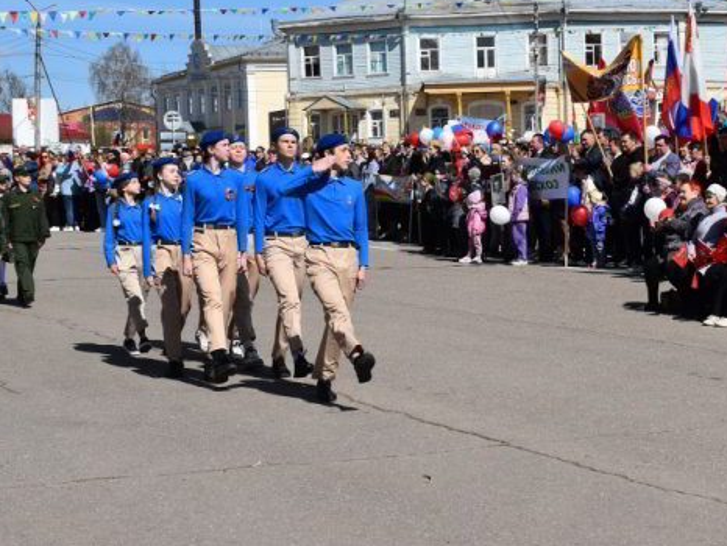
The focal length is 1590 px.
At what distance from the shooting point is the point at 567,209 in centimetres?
2197

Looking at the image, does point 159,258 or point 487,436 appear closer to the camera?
point 487,436

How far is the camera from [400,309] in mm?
17056

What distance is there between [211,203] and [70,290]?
8.90 metres

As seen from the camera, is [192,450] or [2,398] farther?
[2,398]

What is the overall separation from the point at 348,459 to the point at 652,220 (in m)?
8.86

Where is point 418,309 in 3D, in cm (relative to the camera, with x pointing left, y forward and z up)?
(-59, 1703, -39)

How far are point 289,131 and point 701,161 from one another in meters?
7.40

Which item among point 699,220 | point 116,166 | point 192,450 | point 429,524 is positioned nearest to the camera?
point 429,524

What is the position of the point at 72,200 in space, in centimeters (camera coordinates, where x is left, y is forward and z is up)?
(672, 3708, 168)

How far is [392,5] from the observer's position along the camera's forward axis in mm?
74306

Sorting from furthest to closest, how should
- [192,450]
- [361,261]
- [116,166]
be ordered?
[116,166]
[361,261]
[192,450]

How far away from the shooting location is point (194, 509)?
769cm

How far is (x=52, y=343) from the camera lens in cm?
1502

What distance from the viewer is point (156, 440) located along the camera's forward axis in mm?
9634

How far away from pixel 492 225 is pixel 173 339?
1179 centimetres

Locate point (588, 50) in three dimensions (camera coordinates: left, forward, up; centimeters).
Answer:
(-1024, 7169, 1011)

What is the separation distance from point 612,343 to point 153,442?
5.42m

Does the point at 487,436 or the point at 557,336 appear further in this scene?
the point at 557,336

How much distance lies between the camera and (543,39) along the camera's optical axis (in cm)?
7202

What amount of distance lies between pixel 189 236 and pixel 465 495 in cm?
473

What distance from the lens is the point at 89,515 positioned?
7668 mm

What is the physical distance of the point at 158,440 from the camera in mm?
9633
